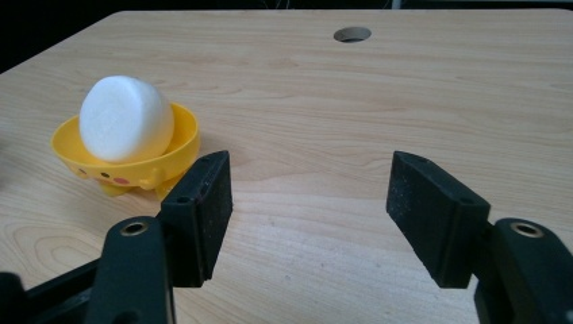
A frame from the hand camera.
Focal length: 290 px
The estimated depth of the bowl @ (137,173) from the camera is 19.7 cm.
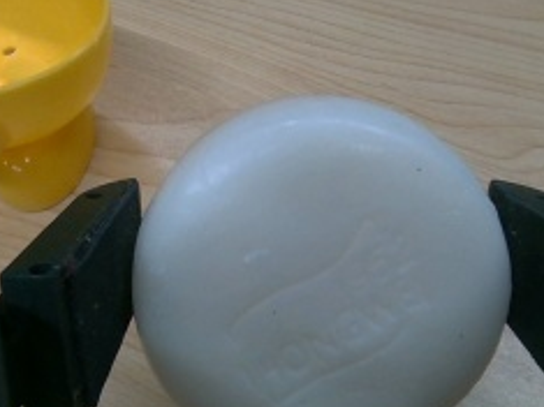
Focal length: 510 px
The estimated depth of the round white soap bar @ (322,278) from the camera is 7.6 cm.
